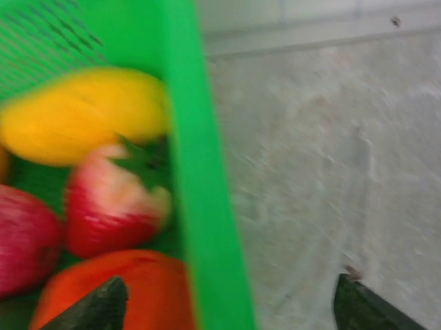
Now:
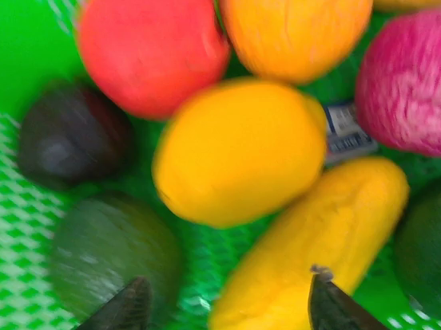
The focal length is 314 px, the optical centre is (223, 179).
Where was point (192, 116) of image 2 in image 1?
out of view
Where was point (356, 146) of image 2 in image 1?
out of view
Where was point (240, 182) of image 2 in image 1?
out of view
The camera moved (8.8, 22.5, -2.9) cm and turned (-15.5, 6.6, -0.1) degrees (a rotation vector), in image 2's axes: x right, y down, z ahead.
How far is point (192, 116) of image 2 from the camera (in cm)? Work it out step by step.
Match in image 1: out of view, so can't triangulate
Depth ≈ 13.8 cm
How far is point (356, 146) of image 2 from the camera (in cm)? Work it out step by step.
Match in image 1: out of view, so can't triangulate
Depth ≈ 18.8 cm
